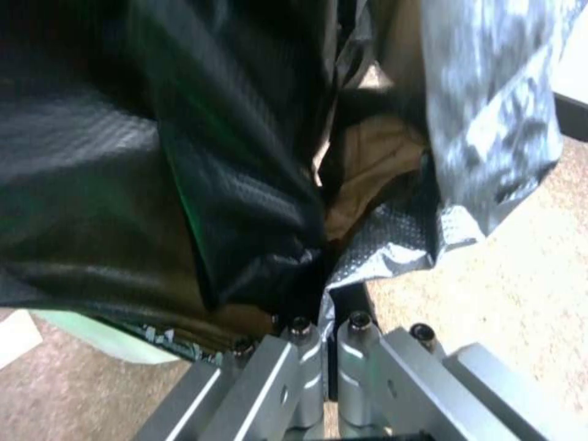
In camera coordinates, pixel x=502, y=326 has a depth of 382 mm.
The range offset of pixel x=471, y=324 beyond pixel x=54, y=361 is 83 mm.
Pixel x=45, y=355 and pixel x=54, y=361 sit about 10 mm from each other.
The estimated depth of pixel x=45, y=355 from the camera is 290 mm.
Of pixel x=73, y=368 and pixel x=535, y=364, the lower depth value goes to pixel x=73, y=368.
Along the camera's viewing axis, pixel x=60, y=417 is 276 mm out.
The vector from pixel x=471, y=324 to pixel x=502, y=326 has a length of 47 mm.
